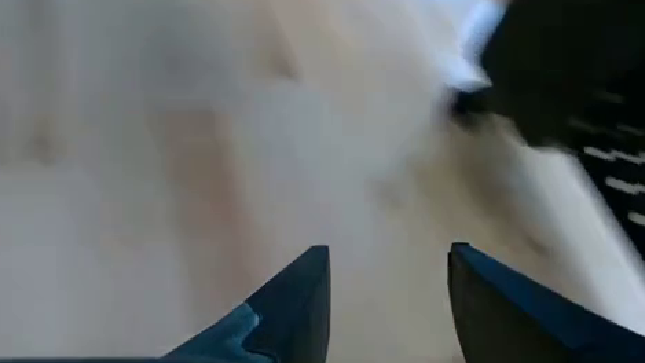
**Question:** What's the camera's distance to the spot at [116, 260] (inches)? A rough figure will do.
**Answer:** 7 inches.

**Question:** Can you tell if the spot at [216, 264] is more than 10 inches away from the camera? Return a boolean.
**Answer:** False

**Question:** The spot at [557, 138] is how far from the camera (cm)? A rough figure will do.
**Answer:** 21 centimeters.

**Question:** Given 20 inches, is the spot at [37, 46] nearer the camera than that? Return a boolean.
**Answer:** True

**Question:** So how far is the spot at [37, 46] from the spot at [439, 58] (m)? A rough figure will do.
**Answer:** 0.26 meters.

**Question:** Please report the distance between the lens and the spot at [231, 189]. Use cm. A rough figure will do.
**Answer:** 22 centimeters.

